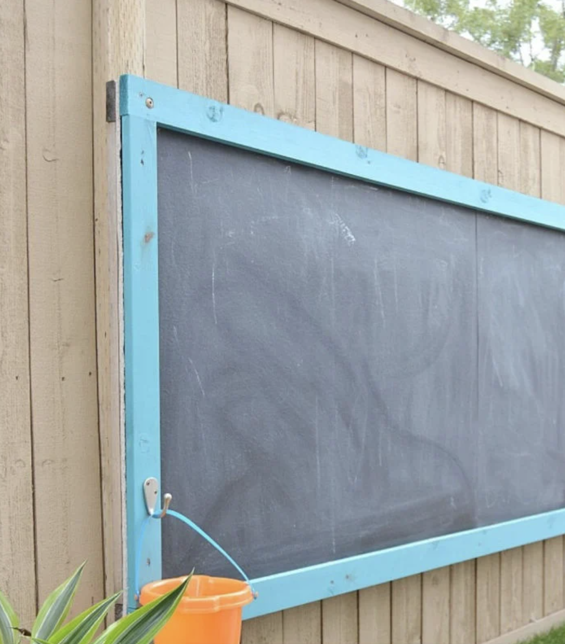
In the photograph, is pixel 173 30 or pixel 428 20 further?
pixel 428 20

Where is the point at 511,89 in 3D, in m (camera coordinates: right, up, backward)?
(0.88, 0.89, -3.50)

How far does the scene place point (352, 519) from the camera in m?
2.66

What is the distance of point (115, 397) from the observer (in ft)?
6.64

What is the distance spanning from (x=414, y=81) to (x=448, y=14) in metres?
15.6

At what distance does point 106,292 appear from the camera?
205cm

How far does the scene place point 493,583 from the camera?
132 inches

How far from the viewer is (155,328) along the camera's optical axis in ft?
6.80

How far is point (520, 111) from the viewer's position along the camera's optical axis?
139 inches

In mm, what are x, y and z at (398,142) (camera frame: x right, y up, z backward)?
(372, 577, -2932)

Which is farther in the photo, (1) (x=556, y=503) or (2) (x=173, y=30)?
(1) (x=556, y=503)

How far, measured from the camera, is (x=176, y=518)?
7.02ft

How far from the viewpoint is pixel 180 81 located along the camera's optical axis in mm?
2264

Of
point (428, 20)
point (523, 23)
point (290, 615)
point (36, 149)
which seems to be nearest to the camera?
point (36, 149)

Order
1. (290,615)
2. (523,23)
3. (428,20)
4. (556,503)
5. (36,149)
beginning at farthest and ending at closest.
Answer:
1. (523,23)
2. (556,503)
3. (428,20)
4. (290,615)
5. (36,149)

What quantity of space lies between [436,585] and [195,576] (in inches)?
51.0

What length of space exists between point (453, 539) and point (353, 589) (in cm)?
54

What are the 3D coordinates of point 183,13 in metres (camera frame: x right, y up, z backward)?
(-0.25, 0.77, -2.27)

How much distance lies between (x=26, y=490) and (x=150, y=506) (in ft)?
0.92

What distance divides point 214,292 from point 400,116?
1.05 m

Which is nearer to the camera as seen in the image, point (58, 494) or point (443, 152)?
point (58, 494)

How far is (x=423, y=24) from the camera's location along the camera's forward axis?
298 centimetres

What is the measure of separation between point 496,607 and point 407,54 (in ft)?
6.57
